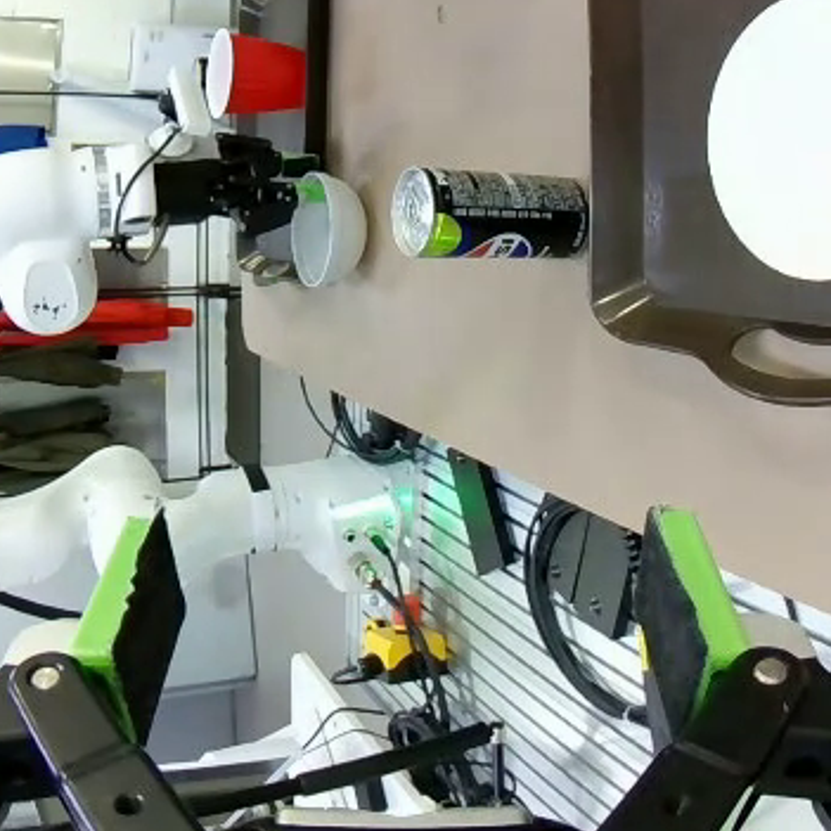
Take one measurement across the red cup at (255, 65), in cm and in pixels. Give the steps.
Real size ~ 8.3 cm
Opposite edges: (255, 39), (255, 112)
Apparent size = 112 - 39 = 73 px
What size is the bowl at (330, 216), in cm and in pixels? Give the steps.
Real size ~ 10.3 cm
Opposite edges: (329, 176), (329, 282)
Apparent size = 282 - 176 = 106 px
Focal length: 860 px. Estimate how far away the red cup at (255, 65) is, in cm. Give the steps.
Depth = focal length * real size / apparent size = 860 * 8.3 / 73 = 97.8 cm
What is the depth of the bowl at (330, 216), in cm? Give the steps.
Depth = focal length * real size / apparent size = 860 * 10.3 / 106 = 83.6 cm
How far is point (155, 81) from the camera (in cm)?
364.8
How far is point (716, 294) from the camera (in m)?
0.431
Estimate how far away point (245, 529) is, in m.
1.118
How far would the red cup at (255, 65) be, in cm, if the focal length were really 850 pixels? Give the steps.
Depth = focal length * real size / apparent size = 850 * 8.3 / 73 = 96.6 cm
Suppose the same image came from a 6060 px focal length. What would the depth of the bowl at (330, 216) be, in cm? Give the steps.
Depth = focal length * real size / apparent size = 6060 * 10.3 / 106 = 588.8 cm
